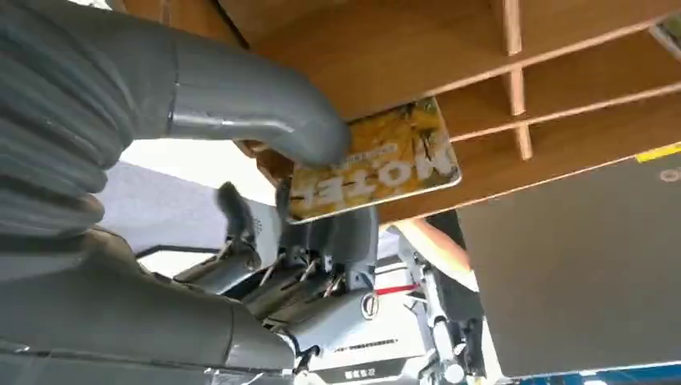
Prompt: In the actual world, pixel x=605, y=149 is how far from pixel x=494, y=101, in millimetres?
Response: 52 mm

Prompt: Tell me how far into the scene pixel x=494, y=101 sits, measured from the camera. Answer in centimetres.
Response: 15.2 cm

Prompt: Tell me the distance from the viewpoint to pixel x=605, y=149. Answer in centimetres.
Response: 14.9 cm

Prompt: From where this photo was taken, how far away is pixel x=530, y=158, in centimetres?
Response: 16.0 cm

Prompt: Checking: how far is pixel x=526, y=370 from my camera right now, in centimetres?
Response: 24.6 cm

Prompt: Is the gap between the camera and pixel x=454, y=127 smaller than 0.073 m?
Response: No

